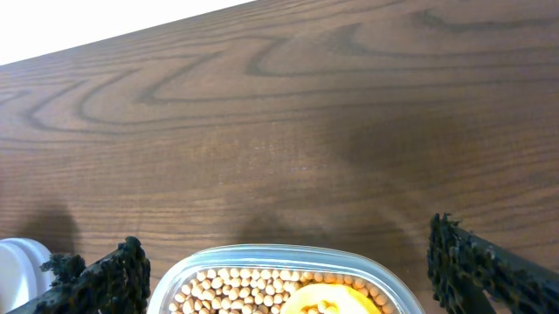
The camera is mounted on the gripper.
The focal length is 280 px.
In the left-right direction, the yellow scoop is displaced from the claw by 2.4 cm right.
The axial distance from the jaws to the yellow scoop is 4.7 cm.
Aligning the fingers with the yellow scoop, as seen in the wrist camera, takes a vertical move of 7.3 cm down.
